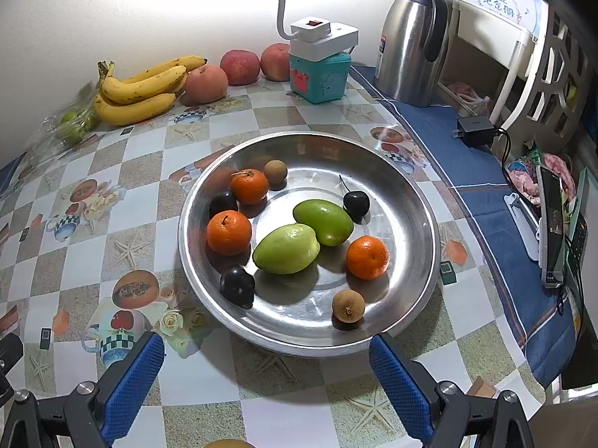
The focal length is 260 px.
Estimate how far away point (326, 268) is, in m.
0.223
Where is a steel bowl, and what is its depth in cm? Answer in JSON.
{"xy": [290, 319], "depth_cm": 20.4}
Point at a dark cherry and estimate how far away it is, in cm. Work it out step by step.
Pixel: (236, 283)
Endpoints: (235, 304), (239, 266)
Size in the image = sqrt((239 - 235)**2 + (304 - 266)**2) = 38 px
Physical size ~ 3.0 cm
Distance = focal length * physical size / size in the image = 260 * 3.0 / 38 = 20.5 cm
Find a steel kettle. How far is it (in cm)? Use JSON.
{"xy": [403, 72], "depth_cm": 31.4}
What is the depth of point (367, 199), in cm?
23.3
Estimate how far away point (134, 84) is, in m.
0.312
